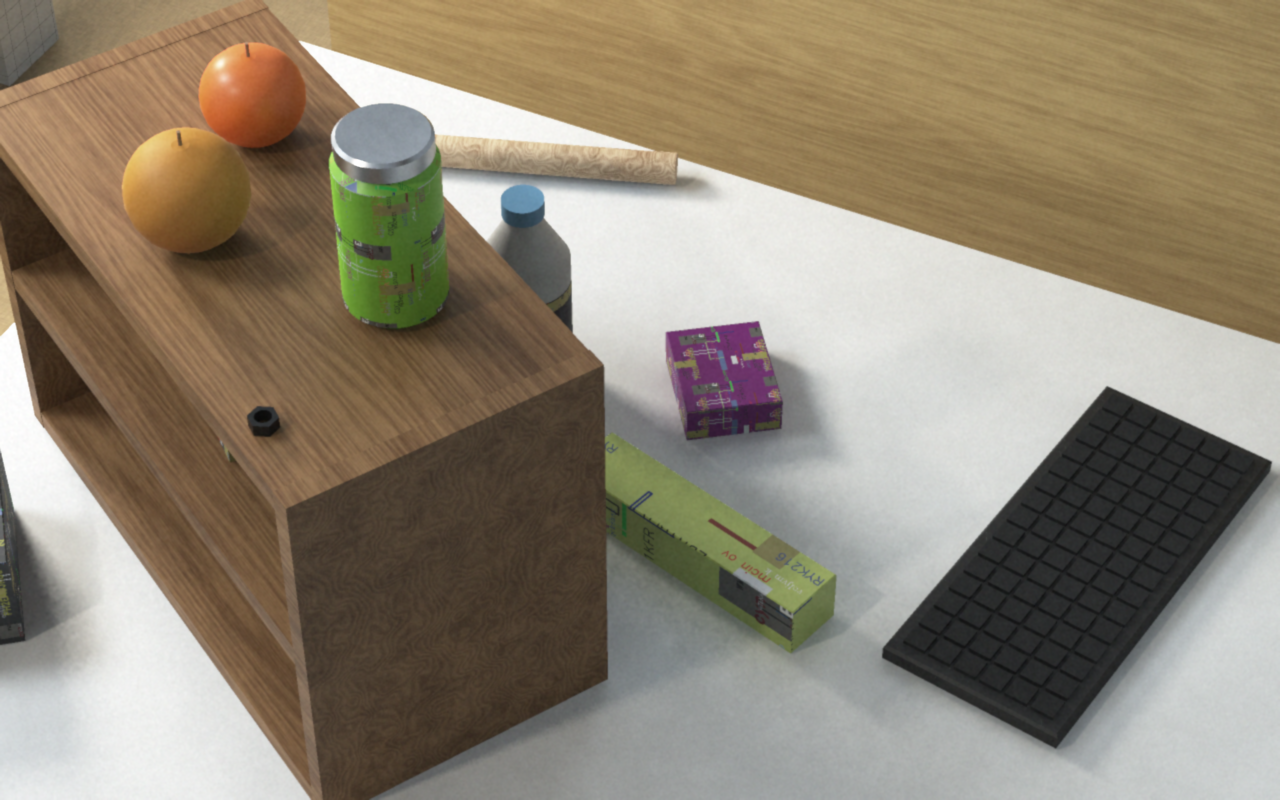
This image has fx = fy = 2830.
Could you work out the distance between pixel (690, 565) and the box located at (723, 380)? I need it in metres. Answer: 0.17 metres
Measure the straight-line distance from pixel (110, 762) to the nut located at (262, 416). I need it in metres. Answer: 0.31 metres
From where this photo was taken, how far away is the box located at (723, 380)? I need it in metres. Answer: 2.00 metres
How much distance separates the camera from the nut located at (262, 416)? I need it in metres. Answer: 1.60 metres
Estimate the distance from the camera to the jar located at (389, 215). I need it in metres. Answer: 1.59 metres
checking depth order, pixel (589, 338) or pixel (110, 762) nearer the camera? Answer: pixel (110, 762)
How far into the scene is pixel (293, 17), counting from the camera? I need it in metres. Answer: 3.71 metres
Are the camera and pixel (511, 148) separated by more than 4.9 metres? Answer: no
